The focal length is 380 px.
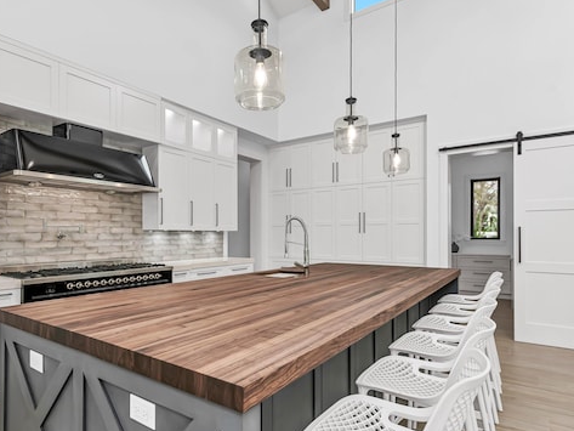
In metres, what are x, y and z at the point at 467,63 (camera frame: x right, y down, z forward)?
(2.20, -1.86, 5.00)

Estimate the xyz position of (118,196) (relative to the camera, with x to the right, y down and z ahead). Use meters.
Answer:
(-1.88, -0.21, 4.12)

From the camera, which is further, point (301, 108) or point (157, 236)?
point (301, 108)

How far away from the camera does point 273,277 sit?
9.06 feet

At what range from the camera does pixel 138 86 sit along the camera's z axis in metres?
4.04

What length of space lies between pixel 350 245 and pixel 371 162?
1261mm

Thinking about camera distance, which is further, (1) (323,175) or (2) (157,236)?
(1) (323,175)

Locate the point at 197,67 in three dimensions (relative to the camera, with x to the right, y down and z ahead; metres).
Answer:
(-1.16, -1.88, 4.87)

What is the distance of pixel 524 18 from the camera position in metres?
4.71

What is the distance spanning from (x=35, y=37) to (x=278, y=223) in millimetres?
4276

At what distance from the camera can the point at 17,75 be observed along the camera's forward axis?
2926 millimetres

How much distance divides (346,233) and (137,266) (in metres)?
3.20

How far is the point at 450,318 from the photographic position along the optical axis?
2622 millimetres

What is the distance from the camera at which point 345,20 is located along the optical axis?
597 cm

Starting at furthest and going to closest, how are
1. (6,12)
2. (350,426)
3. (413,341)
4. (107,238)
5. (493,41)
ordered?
(493,41)
(107,238)
(6,12)
(413,341)
(350,426)

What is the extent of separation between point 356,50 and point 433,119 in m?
1.61

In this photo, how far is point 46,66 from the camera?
314 cm

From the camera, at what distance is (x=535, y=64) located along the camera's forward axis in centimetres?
462

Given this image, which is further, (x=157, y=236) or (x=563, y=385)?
(x=157, y=236)

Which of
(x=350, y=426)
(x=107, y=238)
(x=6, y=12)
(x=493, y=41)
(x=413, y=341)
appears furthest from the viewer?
(x=493, y=41)

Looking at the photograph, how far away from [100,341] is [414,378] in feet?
4.08

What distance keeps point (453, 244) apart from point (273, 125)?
161 inches

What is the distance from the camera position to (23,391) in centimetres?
138
